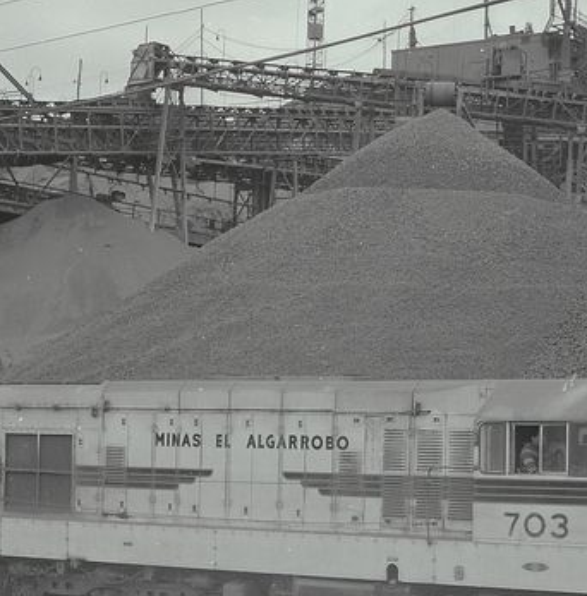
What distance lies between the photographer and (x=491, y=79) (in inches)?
2580

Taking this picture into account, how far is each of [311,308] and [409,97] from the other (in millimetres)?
22167

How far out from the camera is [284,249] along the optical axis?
1736 inches

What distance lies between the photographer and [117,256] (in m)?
59.2

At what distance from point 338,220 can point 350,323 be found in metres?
6.88

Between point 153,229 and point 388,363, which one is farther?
point 153,229

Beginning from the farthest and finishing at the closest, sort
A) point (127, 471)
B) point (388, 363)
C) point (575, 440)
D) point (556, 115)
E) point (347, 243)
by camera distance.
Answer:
1. point (556, 115)
2. point (347, 243)
3. point (388, 363)
4. point (127, 471)
5. point (575, 440)

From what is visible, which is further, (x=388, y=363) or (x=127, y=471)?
(x=388, y=363)

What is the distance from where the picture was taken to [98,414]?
22.1 m

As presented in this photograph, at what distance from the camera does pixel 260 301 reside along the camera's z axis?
4149cm

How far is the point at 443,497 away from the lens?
18.7 meters

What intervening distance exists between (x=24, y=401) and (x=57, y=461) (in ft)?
3.93

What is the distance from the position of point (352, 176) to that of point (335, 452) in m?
29.5

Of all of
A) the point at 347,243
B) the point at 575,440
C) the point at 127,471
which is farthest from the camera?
the point at 347,243

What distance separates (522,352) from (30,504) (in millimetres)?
16454

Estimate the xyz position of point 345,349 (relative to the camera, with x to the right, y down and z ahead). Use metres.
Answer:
(1.41, 1.38, 37.10)

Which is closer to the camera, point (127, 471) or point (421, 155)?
point (127, 471)

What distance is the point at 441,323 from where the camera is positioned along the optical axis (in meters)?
37.5

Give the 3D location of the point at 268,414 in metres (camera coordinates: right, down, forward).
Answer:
(-0.37, 1.73, 20.53)

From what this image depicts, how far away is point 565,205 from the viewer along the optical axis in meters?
45.8

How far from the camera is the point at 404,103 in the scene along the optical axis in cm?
5912

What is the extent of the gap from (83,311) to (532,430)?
134ft

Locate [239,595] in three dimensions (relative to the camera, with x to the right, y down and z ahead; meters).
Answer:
(-0.80, 4.37, 20.31)
